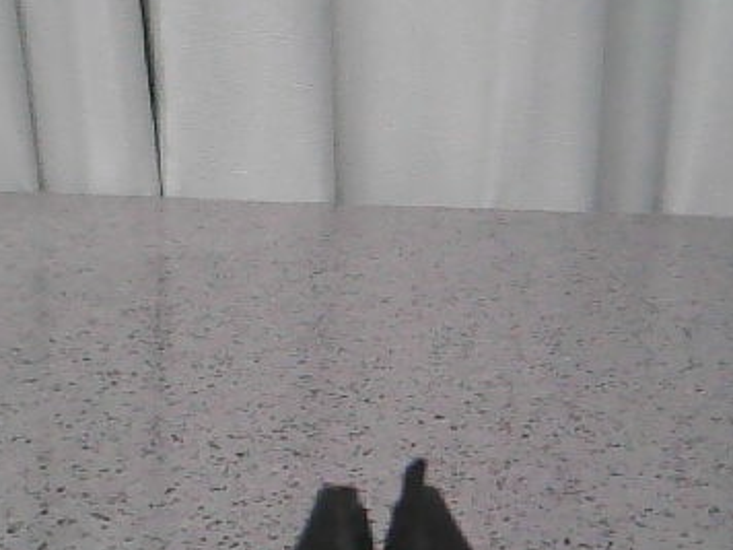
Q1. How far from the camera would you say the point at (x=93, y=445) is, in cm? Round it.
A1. 34cm.

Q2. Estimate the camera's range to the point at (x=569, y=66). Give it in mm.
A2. The camera is 578mm from the point at (x=569, y=66).

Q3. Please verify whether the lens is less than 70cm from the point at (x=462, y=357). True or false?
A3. True

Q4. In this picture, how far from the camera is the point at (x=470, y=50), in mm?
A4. Maybe 593mm.

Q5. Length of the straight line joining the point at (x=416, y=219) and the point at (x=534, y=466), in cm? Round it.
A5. That's roughly 27cm.

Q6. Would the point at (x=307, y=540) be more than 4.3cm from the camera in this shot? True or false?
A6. True

